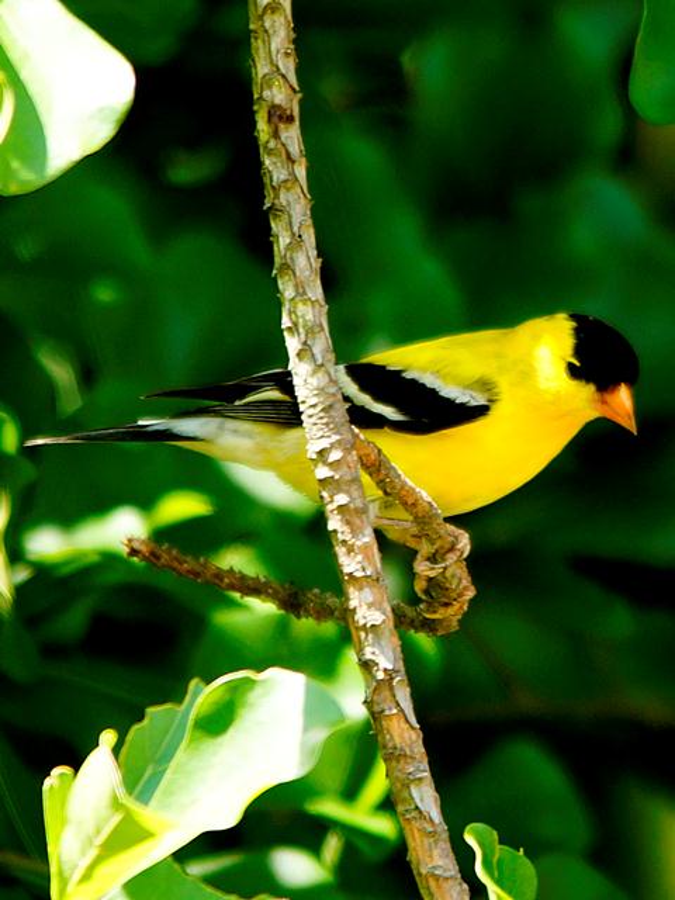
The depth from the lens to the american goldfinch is 44 cm.
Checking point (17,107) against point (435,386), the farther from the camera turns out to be point (435,386).
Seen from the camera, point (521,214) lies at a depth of 46 cm.
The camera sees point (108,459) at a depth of 41 cm.
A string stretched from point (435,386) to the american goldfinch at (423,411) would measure 1 cm.
